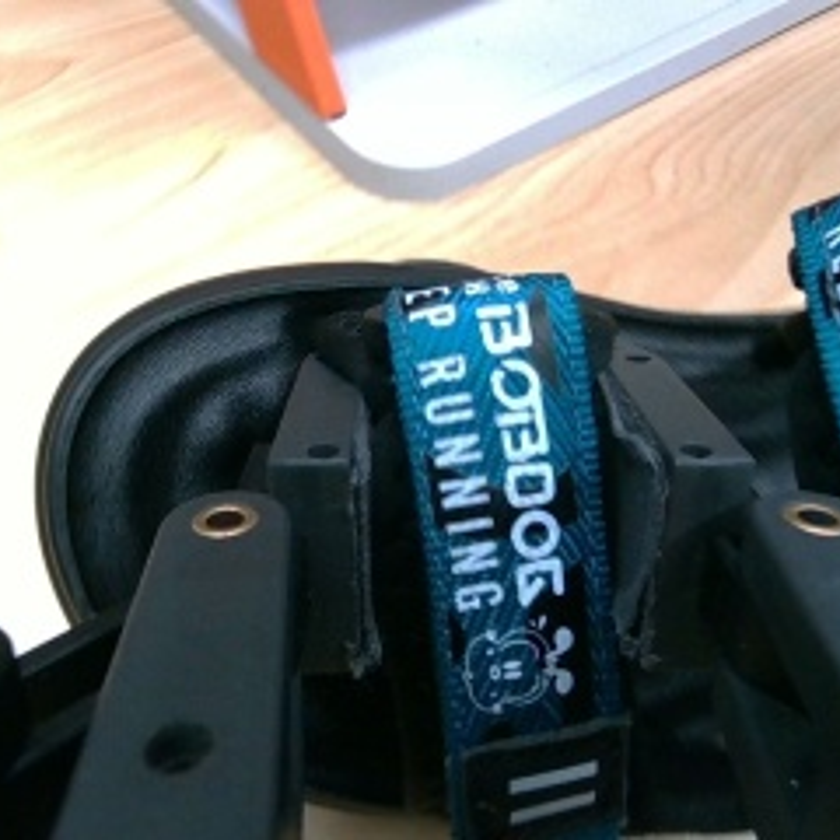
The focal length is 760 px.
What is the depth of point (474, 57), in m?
0.231
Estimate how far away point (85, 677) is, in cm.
7.1
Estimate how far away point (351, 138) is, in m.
0.205
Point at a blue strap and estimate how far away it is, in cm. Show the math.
Location: (491, 376)
Edges: (428, 573), (605, 549)
Size in the image = √((605 - 428)² + (573 - 549)²) = 179 px
Actual size ≈ 2.2 cm
Distance from the camera = focal length × actual size / size in the image = 760 × 2.2 / 179 = 9.3 cm
